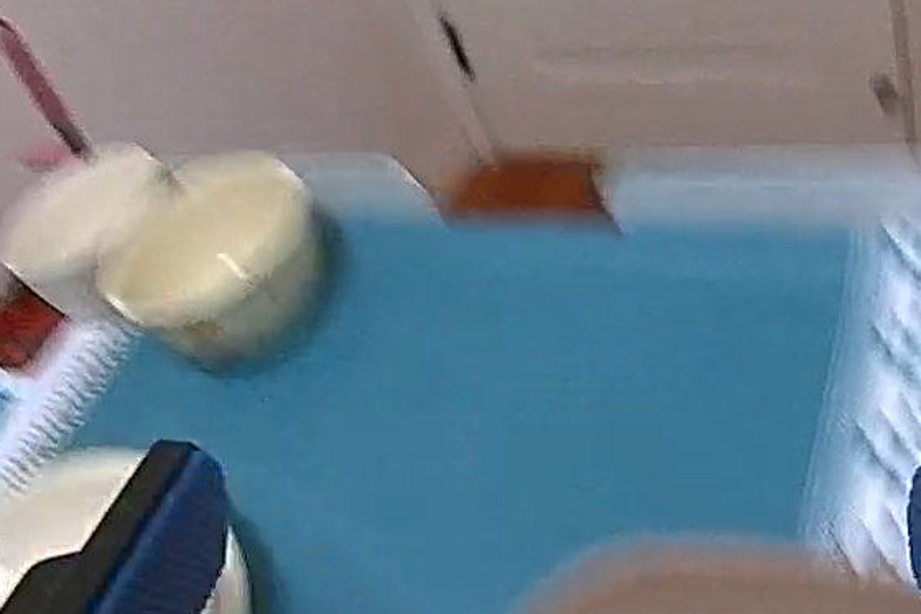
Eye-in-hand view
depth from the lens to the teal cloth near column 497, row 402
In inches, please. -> Somewhere near 17.2 in.
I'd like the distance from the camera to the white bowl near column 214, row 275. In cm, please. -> Approximately 49.8 cm.
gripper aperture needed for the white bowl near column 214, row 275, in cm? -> Just about 11.0 cm.
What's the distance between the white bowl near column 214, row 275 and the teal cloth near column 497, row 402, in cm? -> Around 16.9 cm, point to point.
